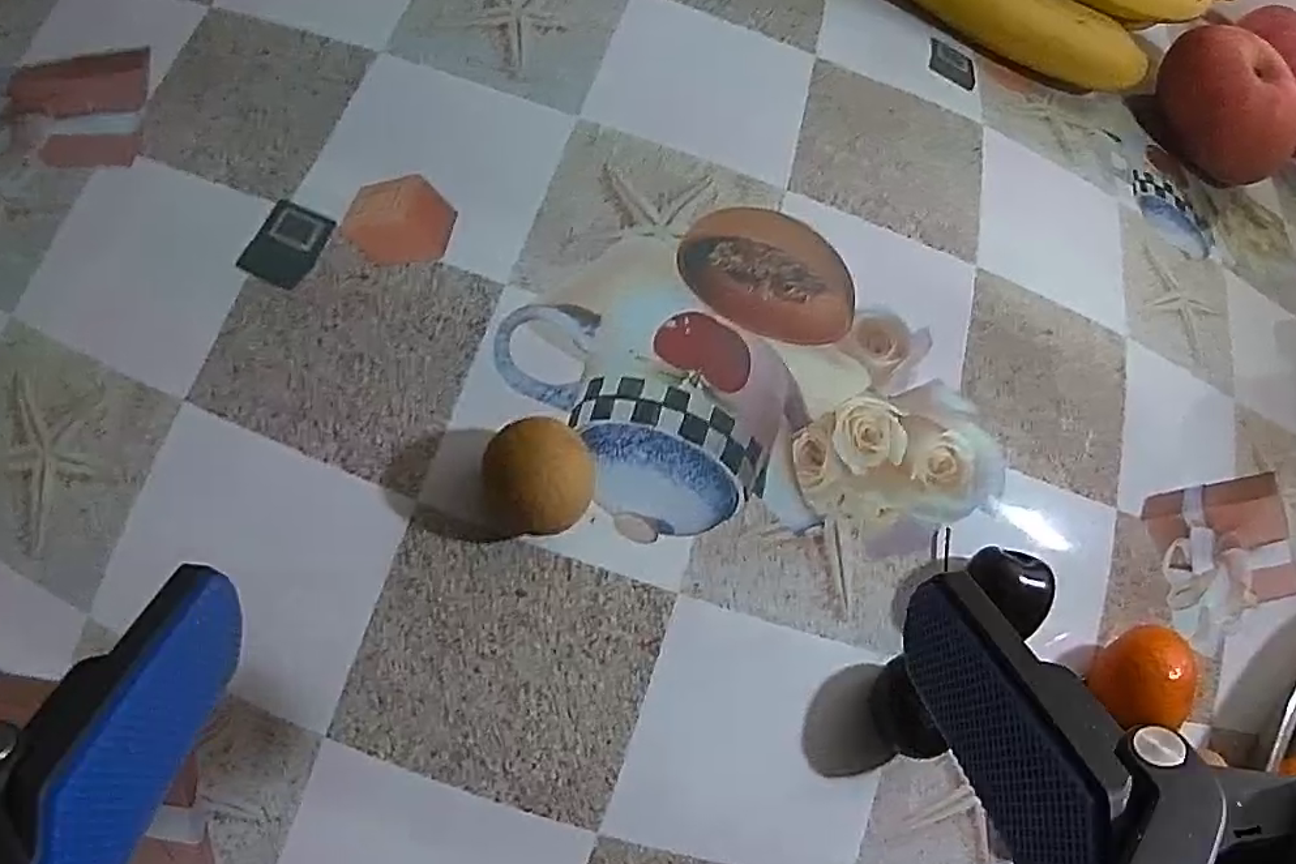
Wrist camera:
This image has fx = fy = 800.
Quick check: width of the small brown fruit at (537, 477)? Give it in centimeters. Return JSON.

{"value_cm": 2.5}

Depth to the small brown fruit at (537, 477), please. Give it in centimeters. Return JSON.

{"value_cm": 17.4}

